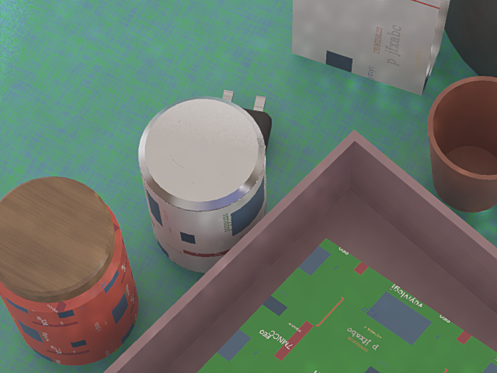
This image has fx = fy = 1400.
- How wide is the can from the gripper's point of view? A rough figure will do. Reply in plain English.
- In reality, the can is 73 millimetres wide.
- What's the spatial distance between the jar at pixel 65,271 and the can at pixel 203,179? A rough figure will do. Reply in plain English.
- As the crow flies, the jar at pixel 65,271 to the can at pixel 203,179 is 98 millimetres.
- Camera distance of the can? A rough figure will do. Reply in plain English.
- The picture puts the can at a depth of 802 millimetres.
